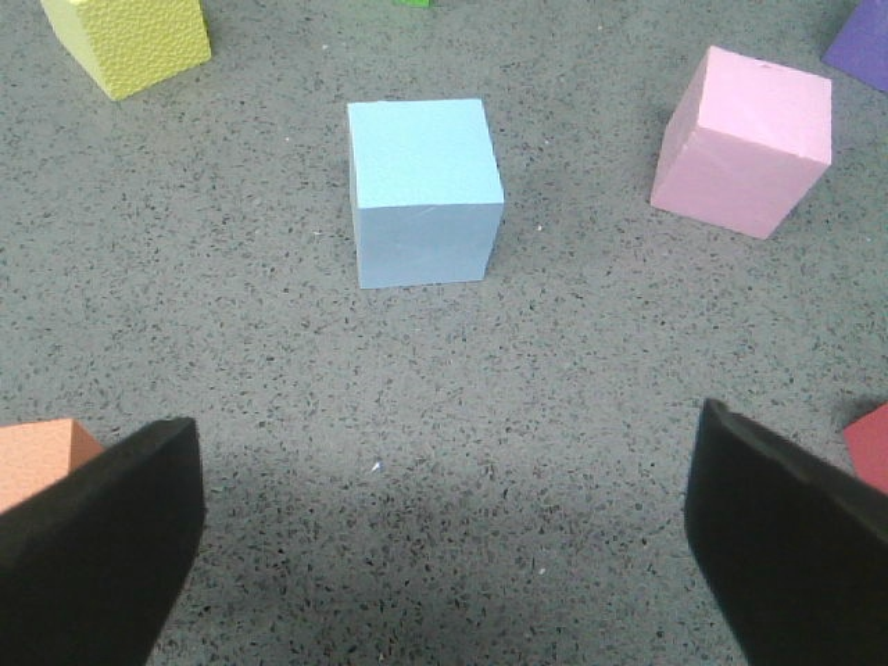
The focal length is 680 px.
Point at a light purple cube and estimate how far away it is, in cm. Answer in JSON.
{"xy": [747, 142], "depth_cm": 31.2}
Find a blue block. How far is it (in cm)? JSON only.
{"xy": [426, 188], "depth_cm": 27.7}
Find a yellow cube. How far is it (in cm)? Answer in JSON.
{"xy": [131, 45], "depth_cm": 34.7}
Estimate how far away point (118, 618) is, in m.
0.08
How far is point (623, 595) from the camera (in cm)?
26.2
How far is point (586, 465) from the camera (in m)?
0.29
